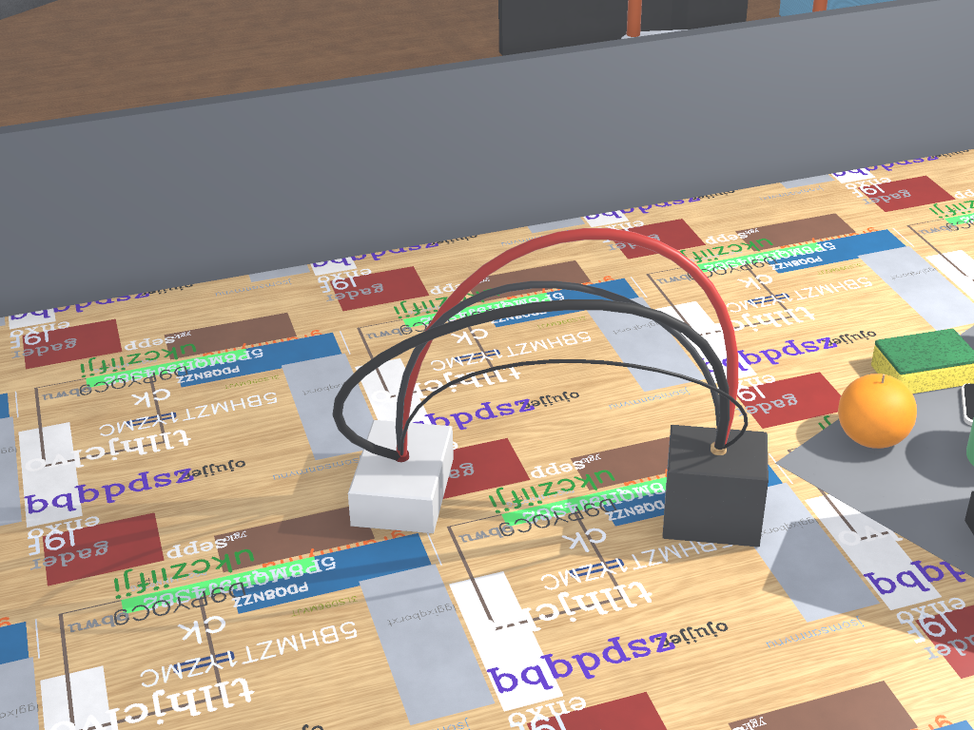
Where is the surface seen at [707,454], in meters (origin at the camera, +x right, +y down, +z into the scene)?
(0.214, 0.087, 1.373)

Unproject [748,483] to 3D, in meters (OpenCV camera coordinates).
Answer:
(0.249, 0.113, 1.349)

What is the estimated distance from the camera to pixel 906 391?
148.9cm

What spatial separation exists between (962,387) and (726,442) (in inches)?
14.96

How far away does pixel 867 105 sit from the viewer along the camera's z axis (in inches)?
78.30

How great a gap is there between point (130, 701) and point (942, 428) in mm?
895

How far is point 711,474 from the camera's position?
135.0 centimetres

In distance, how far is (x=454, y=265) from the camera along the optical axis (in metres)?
1.839

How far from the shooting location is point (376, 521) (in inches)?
55.75

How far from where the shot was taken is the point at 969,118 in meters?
2.059

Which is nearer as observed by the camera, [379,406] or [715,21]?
[379,406]

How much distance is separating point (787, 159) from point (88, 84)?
2.411 m

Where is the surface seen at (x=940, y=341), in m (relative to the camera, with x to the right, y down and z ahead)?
(0.519, -0.027, 1.618)

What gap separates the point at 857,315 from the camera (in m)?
1.733

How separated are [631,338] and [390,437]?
1.218 ft

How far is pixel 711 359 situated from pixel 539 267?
57.0 centimetres

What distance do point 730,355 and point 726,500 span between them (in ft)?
0.461

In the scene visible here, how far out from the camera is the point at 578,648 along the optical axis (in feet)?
4.225

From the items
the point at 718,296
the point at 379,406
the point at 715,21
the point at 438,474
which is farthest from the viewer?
the point at 715,21

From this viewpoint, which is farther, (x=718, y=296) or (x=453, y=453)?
(x=453, y=453)

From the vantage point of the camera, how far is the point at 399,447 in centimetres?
142.6

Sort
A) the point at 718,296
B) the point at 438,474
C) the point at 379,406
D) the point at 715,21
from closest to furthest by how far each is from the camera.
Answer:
the point at 718,296 → the point at 438,474 → the point at 379,406 → the point at 715,21

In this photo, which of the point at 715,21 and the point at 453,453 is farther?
the point at 715,21
